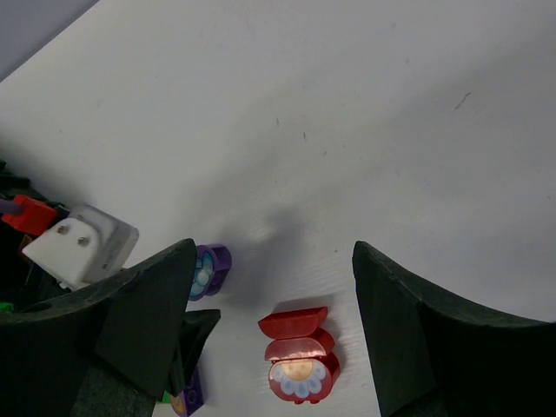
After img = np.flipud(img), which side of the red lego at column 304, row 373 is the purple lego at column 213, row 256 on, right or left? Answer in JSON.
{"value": "left"}

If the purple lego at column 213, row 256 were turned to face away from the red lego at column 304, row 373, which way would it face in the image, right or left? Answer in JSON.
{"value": "left"}

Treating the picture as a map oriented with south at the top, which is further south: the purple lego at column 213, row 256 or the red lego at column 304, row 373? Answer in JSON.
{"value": "the purple lego"}

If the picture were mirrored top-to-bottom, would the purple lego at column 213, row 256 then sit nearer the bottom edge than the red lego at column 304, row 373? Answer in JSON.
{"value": "yes"}

